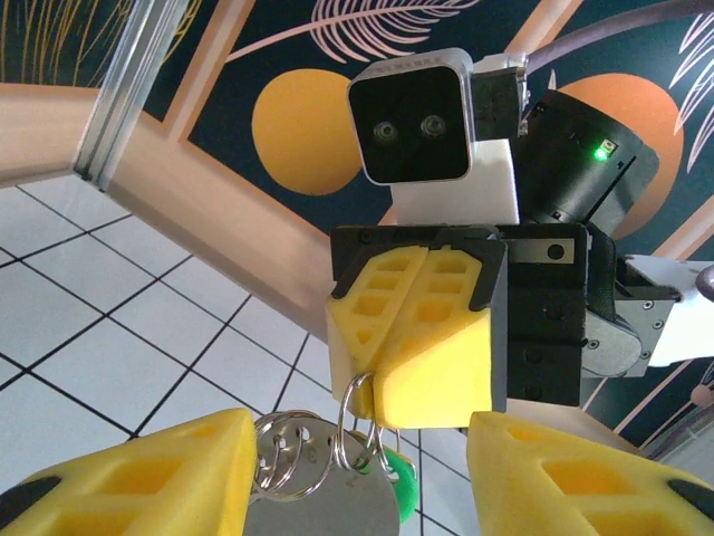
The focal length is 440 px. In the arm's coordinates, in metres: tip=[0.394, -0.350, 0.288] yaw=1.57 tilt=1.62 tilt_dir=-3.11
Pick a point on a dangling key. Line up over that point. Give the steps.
Dangling key: pixel (399, 486)
Going straight down, the gripper lands: below the picture
Offset right in the picture: about 0.024 m
Offset up in the picture: about 0.011 m
Picture right, in the arm's axes = (cos(yaw), sin(yaw)) = (cos(1.57), sin(1.57)) = (0.001, 1.000)
Picture up, in the arm's axes = (-sin(yaw), cos(yaw)) = (-1.000, 0.001)
Move = offset right * picture right + offset up * picture up = 0.024 * (0.001, 1.000) + 0.011 * (-1.000, 0.001) = (-0.011, 0.024) m
New position = tip + move = (0.394, -0.350) + (-0.011, 0.024) = (0.383, -0.326) m
Length of the move = sqrt((-0.011)^2 + 0.024^2) = 0.026 m
Already lined up (within 0.02 m)? 0.026 >= 0.02, so no
